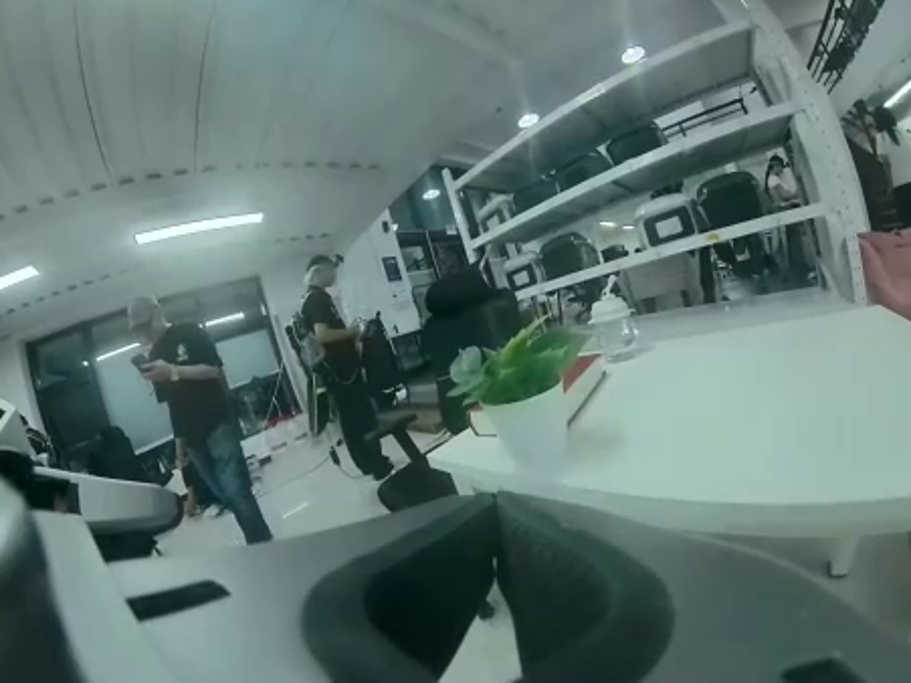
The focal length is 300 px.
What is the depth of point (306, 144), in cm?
209.7
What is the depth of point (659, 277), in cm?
280.4
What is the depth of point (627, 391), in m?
0.513
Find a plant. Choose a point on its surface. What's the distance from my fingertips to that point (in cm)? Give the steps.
Where the fingertips would meet: pixel (477, 489), depth ≈ 10.7 cm
Plant: pixel (530, 364), depth ≈ 34.2 cm
Ahead = object depth − fingertip depth = 34.2 − 10.7 = 23.5 cm
Right of the fingertips ≈ 4.5 cm
Down from the fingertips ≈ -3.2 cm
Total distance = √(ahead² + right² + down²) = √(23.5² + 4.5² + (-3.2)²) = 24.1 cm
